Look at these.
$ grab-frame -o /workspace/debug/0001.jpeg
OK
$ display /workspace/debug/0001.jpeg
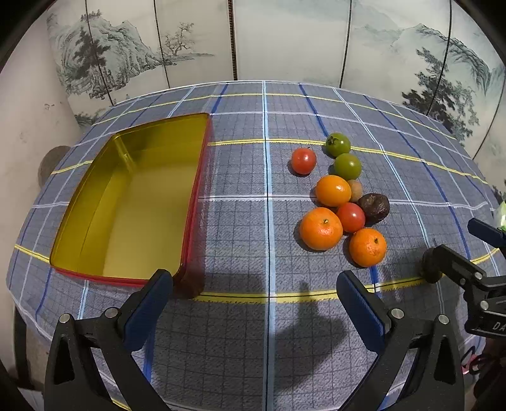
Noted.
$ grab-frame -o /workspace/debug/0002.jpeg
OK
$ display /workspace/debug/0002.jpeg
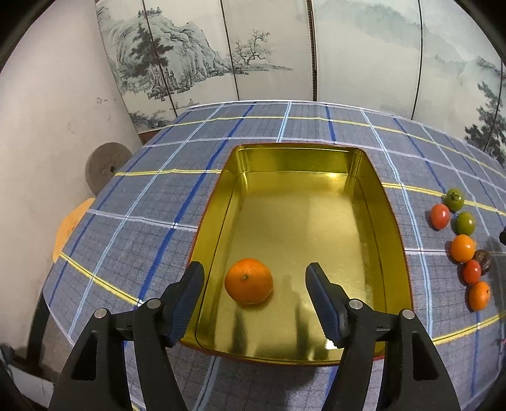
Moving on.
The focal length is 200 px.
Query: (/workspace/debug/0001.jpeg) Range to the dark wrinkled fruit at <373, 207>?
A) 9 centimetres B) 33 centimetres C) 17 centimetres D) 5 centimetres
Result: C)
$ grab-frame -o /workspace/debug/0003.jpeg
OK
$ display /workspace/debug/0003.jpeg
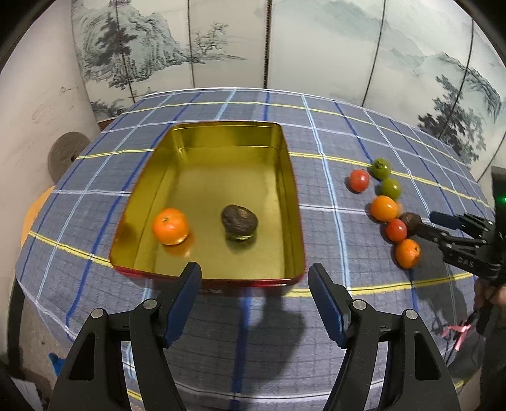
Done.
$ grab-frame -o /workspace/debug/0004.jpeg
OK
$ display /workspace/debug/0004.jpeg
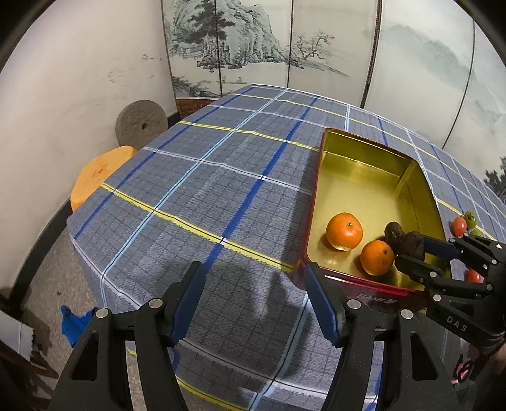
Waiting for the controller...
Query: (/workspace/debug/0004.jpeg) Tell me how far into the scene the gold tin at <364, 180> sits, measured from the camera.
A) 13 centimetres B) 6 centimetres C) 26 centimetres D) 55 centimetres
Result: C)
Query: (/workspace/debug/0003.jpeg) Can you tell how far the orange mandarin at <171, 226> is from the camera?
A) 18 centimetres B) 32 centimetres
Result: A)
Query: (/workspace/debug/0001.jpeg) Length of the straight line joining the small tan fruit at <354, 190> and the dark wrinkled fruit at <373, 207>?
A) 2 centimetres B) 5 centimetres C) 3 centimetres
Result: C)
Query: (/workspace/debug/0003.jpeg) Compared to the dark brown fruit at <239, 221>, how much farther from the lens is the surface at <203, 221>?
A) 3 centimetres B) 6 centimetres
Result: A)
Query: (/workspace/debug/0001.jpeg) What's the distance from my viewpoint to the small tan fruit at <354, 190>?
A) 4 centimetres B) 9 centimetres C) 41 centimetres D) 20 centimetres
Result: D)
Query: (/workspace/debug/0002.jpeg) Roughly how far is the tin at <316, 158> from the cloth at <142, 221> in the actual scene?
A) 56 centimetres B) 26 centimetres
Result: B)
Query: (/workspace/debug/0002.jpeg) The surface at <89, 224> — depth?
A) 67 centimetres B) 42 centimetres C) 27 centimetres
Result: C)
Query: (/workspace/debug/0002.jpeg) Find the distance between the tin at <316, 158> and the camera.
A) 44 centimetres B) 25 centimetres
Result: B)
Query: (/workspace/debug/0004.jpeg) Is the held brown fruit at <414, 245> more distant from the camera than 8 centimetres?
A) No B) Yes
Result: B)
